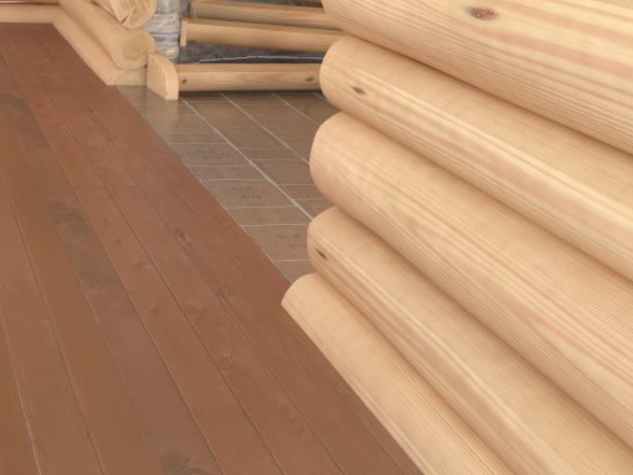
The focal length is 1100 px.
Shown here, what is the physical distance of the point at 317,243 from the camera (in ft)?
15.2

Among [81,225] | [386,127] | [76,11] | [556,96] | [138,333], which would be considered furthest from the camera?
[76,11]

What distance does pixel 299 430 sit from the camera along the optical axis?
378 centimetres

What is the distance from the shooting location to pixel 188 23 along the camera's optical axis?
9.03m

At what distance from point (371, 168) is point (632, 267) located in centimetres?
151

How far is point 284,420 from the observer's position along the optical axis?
3833 millimetres

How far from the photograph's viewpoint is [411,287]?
156 inches

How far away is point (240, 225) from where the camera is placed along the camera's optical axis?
5.77 m

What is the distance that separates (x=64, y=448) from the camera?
3501 millimetres

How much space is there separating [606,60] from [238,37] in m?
6.67

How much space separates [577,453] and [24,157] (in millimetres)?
4489

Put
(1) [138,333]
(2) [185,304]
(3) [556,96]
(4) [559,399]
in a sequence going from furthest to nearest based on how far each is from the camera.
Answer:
(2) [185,304], (1) [138,333], (4) [559,399], (3) [556,96]

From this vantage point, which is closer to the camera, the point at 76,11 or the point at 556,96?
the point at 556,96

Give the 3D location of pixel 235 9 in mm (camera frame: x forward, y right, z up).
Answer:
(9583, -706, 1985)

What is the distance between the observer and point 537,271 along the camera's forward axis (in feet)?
10.3

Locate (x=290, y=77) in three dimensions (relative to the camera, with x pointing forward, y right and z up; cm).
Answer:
(891, -21, 129)

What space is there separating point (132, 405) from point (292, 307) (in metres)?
1.09

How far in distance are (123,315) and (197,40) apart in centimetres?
499

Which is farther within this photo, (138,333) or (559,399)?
(138,333)

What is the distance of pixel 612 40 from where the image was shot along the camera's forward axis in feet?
8.98

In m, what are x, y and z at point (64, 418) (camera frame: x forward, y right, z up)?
(3.68, -0.86, -0.61)

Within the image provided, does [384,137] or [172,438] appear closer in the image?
[172,438]

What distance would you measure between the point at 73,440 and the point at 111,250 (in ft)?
5.92
